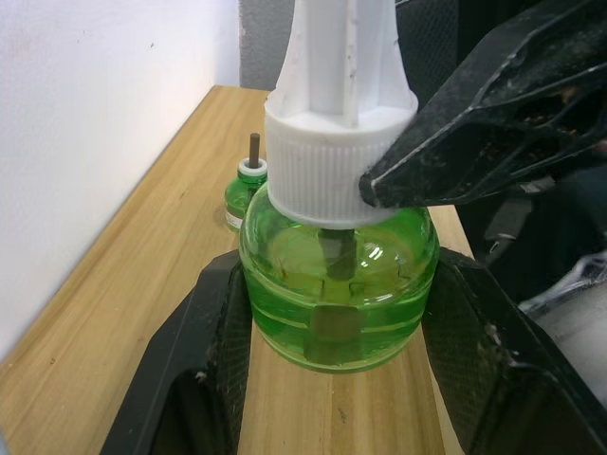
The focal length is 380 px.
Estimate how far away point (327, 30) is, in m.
0.054
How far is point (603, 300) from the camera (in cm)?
31.9
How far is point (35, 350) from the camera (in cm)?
20.7
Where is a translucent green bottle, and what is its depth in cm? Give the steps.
Position in the image: (338, 296)
Edges: (245, 271), (426, 298)
Size in pixels = √((426 - 245)² + (298 - 271)²) = 183 px
Physical size ≈ 3.8 cm
Depth = focal length × physical size / size in pixels = 380 × 3.8 / 183 = 7.9 cm
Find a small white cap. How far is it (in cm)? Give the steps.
Position in the image: (342, 101)
Edges: (266, 114), (414, 114)
Size in pixels = 414 - 266 = 148 px
Physical size ≈ 2.4 cm
Depth = focal length × physical size / size in pixels = 380 × 2.4 / 148 = 6.2 cm
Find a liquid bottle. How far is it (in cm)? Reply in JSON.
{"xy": [340, 267], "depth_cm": 7.1}
